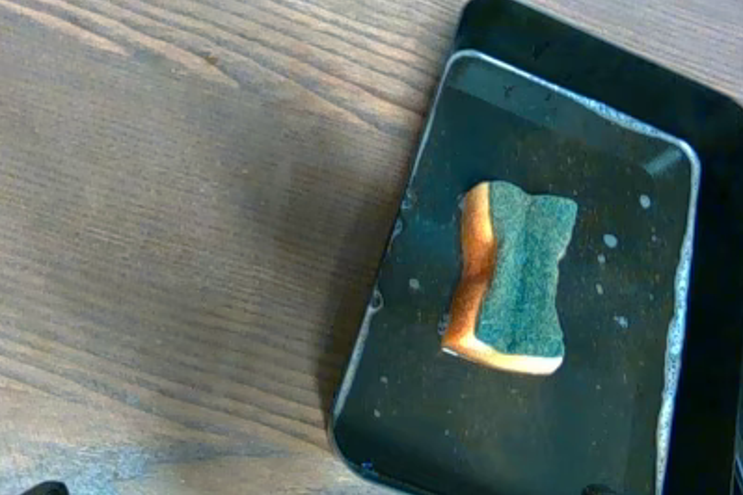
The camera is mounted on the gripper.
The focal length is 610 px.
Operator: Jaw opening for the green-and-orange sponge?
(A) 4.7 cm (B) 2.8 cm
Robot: A
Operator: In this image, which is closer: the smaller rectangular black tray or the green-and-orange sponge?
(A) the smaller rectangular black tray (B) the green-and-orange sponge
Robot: B
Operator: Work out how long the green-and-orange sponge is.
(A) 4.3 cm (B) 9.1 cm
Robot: B
